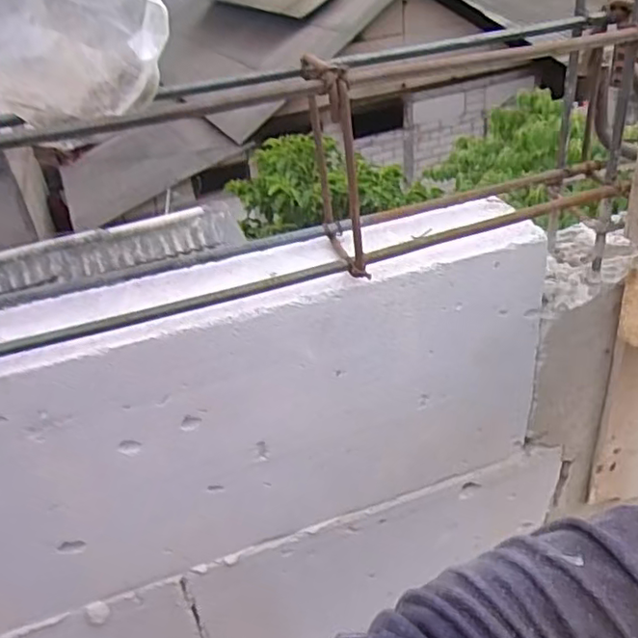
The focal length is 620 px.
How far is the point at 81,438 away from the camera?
364mm

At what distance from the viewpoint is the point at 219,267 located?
0.41m

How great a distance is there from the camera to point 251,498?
43.6cm

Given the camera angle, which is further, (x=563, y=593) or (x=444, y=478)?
(x=444, y=478)

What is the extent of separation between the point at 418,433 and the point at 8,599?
29.8cm

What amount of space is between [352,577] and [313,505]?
110mm

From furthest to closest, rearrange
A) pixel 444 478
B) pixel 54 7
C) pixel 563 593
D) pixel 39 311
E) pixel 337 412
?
1. pixel 444 478
2. pixel 337 412
3. pixel 39 311
4. pixel 54 7
5. pixel 563 593

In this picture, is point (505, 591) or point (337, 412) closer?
point (505, 591)

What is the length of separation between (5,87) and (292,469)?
0.29m

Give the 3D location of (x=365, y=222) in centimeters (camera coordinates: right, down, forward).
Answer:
(3.2, -6.7, 43.1)

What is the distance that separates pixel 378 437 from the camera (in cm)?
44.6

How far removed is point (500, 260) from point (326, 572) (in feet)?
0.95

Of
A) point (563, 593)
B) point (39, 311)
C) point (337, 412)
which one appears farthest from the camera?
point (337, 412)

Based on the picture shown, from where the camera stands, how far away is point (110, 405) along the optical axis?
0.36 meters

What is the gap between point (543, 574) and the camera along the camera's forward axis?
0.870 ft

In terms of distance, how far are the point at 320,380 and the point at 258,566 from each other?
6.86 inches

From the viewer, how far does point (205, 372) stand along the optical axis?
36.5 centimetres

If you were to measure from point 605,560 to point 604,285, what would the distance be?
24.0cm

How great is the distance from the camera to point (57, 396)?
34.1cm

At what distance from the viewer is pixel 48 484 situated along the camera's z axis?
374 millimetres

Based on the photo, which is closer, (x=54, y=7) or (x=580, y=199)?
(x=54, y=7)

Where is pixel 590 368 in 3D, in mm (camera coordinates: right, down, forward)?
(213, 39, 485)

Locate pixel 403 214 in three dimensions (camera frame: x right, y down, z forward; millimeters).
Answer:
(60, -74, 439)
